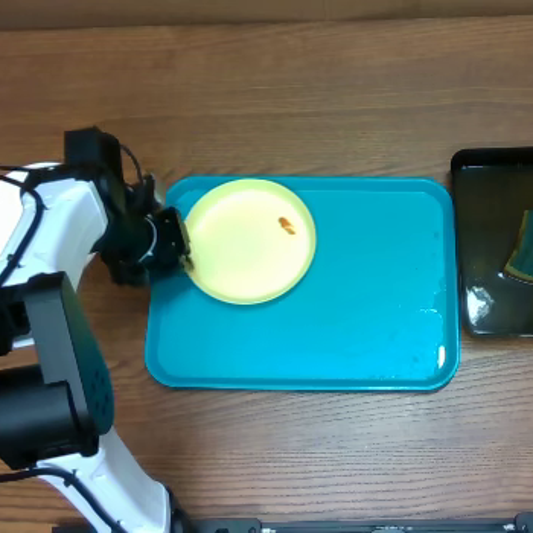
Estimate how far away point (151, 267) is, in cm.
82.3
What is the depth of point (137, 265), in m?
0.817
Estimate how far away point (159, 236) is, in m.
0.818
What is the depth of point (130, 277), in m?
0.829
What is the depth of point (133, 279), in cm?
83.2
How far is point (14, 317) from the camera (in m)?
0.511
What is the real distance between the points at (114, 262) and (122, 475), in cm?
31.4
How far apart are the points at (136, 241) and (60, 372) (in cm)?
31.3
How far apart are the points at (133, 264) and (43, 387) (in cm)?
33.3
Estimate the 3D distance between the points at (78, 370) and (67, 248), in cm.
12.4
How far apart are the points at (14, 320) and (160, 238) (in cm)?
31.8
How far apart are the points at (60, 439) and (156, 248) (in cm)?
34.5
